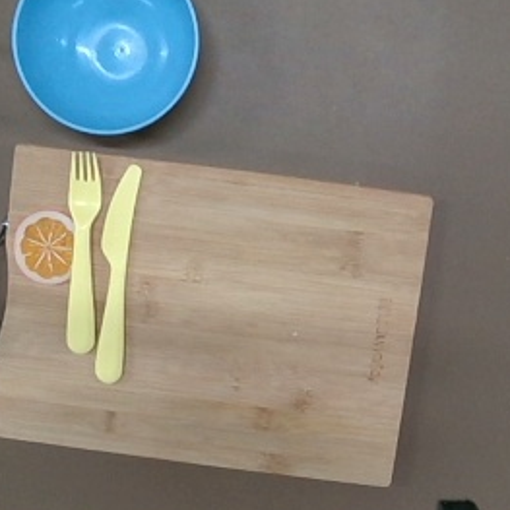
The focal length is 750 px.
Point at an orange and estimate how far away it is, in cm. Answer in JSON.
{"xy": [45, 235], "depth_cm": 58.9}
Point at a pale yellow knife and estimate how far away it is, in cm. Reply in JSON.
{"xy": [117, 229], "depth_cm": 58.4}
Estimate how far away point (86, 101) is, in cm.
57.0
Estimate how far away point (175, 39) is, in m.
0.565
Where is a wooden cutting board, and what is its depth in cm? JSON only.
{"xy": [272, 284], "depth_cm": 58.8}
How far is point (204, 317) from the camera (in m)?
0.592
